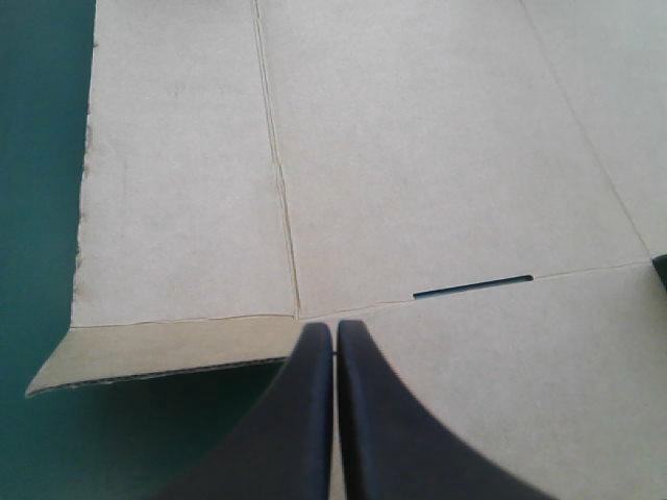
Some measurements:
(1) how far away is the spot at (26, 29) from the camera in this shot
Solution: 333 millimeters.
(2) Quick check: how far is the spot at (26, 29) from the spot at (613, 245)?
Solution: 371 millimeters.
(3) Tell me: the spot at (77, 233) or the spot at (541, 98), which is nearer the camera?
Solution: The spot at (77, 233).
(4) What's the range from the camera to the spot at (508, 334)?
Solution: 245 millimeters.
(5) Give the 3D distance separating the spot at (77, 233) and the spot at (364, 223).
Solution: 145 millimeters.
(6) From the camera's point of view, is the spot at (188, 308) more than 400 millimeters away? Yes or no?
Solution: No.
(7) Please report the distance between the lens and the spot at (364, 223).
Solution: 271 millimeters.
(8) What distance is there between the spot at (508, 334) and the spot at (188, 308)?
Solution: 151 millimeters.
